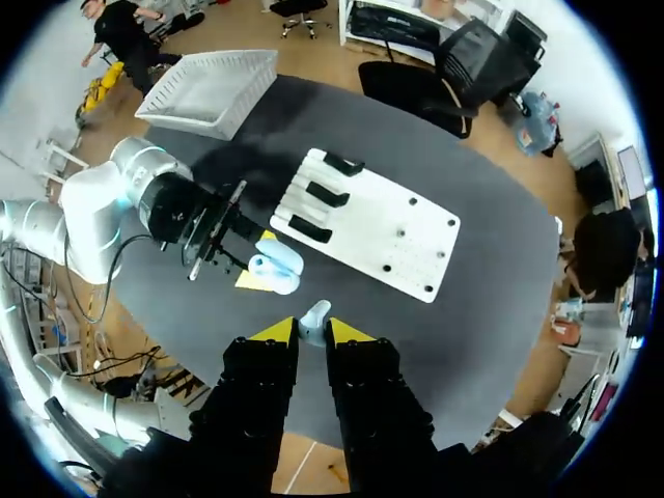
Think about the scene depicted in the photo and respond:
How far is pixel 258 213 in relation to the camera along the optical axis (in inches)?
14.35

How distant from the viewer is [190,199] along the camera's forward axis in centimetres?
19.6

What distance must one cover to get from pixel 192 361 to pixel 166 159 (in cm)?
36.5

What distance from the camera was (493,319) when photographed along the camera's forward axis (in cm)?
30.6

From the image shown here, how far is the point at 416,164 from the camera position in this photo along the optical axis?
1.189ft

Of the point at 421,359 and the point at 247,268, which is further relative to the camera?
the point at 421,359

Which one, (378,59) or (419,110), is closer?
(419,110)

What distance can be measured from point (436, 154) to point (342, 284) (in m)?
0.31

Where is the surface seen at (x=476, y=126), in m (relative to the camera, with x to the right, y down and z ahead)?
(1.210, -0.896, 1.196)

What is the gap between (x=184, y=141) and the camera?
0.41 metres

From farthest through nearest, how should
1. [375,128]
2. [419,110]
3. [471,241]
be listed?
[419,110] > [375,128] > [471,241]

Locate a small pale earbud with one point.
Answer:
[313, 313]

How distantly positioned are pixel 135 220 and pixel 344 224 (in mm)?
479

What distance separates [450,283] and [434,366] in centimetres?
15.2

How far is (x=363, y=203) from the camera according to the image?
349mm

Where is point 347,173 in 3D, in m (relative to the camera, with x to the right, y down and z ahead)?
(0.044, -0.112, 0.348)

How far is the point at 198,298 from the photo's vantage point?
0.35 m

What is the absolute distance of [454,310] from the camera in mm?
317
